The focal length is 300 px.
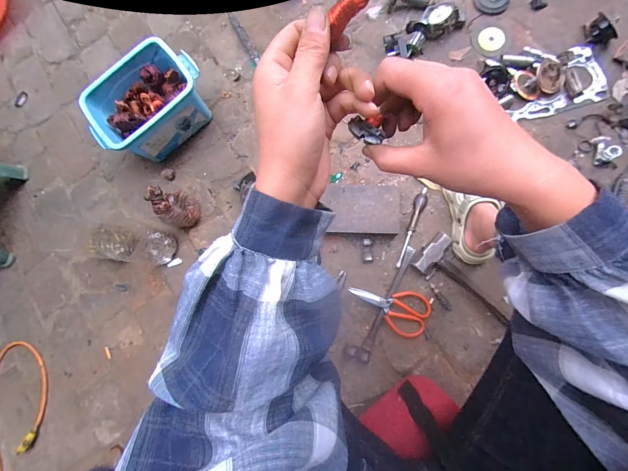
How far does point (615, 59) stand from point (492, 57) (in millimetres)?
273

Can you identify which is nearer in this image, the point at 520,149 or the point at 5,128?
the point at 520,149

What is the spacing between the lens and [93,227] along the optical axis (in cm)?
79.3

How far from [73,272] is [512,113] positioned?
1.26m

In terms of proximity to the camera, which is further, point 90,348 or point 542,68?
point 90,348

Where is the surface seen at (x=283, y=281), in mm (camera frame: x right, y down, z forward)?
(-22, 34, 214)

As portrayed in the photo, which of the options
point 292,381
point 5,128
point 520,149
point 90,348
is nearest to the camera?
point 520,149

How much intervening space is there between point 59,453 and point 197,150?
868 mm

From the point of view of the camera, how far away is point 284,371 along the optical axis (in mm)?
214

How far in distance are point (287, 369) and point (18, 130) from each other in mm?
1227

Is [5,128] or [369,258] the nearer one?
[369,258]

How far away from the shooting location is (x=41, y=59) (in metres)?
0.94

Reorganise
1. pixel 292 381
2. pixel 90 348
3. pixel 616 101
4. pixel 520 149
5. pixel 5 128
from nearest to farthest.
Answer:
pixel 520 149 → pixel 292 381 → pixel 616 101 → pixel 90 348 → pixel 5 128

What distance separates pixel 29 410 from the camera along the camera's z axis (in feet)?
2.67

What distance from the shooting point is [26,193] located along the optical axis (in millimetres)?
886

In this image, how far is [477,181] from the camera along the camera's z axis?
0.673 ft

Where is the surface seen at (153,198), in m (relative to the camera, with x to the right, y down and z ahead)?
(-0.401, -0.093, 0.737)

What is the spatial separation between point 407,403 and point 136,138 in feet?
2.79

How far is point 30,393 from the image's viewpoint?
2.696 feet

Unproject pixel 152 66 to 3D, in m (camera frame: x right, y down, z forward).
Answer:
(-0.413, -0.433, 0.758)

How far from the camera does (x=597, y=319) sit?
21.1cm

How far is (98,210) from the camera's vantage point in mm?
855

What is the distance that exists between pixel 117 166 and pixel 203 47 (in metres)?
0.44
